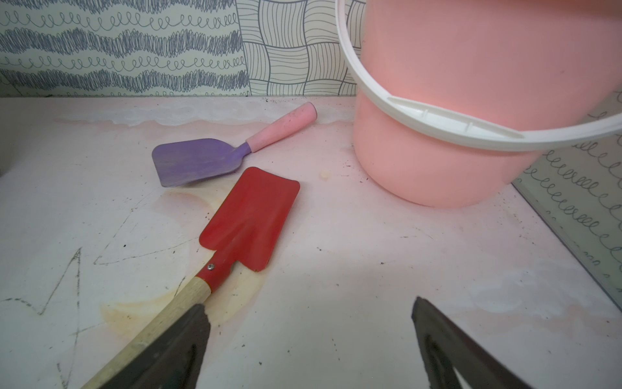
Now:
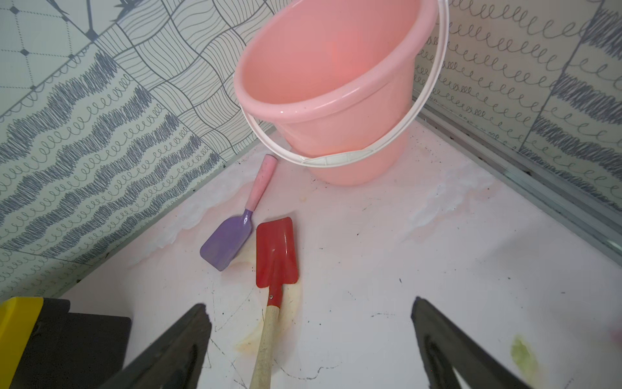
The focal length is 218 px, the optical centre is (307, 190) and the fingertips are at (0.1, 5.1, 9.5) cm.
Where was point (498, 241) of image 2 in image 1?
out of view
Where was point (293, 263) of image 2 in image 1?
[270, 243]
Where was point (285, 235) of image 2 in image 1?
[280, 201]
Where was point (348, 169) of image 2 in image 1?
[428, 161]
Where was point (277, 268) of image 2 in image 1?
[242, 235]
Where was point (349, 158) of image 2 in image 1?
[466, 130]
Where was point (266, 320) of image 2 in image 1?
[179, 298]
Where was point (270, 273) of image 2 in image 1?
[229, 235]
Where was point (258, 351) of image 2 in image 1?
[130, 340]
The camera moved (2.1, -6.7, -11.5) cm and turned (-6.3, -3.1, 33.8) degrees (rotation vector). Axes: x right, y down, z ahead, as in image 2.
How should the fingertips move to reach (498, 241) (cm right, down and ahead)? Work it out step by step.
Match in image 1: out of view, so can't triangulate
Depth by eye ~ 24.0 cm
Right of the camera ~ 21.0 cm
Down from the camera ~ 5.3 cm
Offset = (right, down, depth) - fingertips = (21.0, 5.3, 24.0) - (0.1, 5.1, 9.5) = (20.9, 0.2, 14.5) cm
Between the fingers? no
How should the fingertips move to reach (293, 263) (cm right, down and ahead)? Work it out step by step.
Match in image 1: (270, 243)
Lens distortion: small, but non-square pixels can throw off triangulation
Depth by eye ~ 30.9 cm
Right of the camera ~ -2.0 cm
Down from the camera ~ 9.7 cm
Offset = (right, down, depth) - fingertips = (-2.0, 9.7, 30.9) - (0.1, 5.1, 9.5) = (-2.1, 4.6, 21.4) cm
Between the fingers? no
